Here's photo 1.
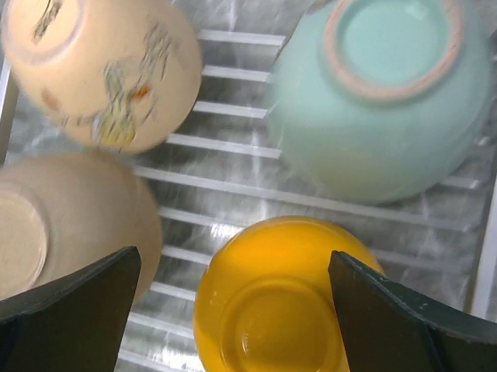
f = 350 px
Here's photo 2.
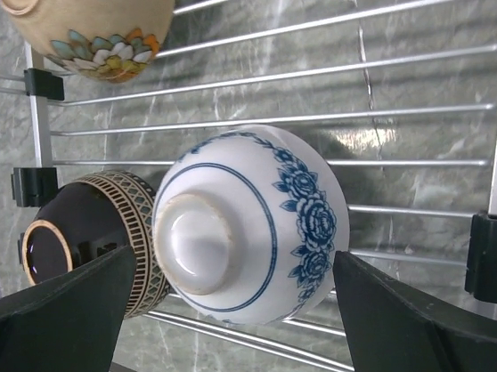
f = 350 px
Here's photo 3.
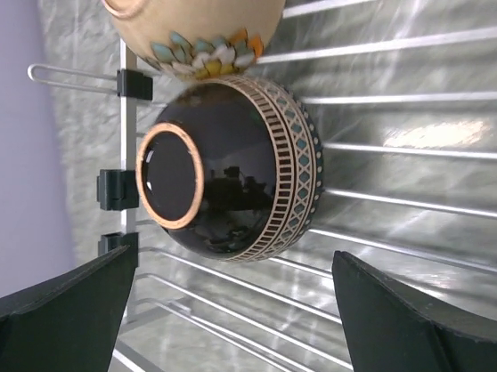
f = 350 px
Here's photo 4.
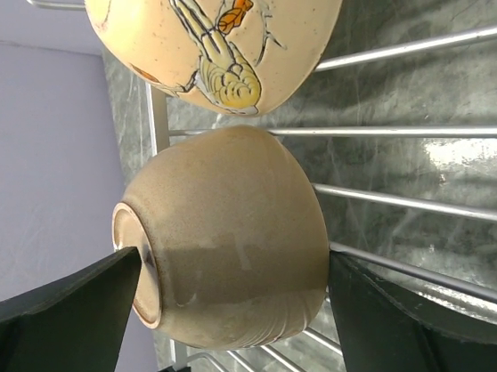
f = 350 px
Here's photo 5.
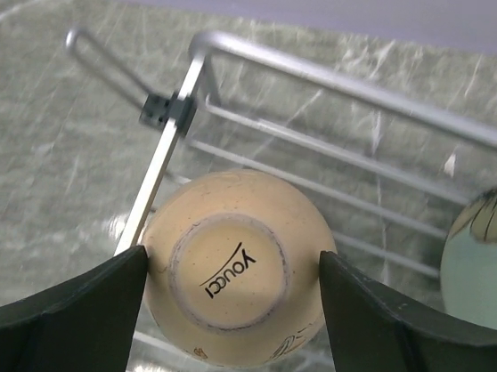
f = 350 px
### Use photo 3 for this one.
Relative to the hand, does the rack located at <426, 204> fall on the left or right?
Right

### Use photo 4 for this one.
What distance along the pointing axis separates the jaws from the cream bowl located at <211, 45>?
Around 3.8 cm

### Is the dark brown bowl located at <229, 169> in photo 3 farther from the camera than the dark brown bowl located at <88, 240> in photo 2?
Nope

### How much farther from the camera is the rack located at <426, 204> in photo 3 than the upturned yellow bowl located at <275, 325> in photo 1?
5.7 cm

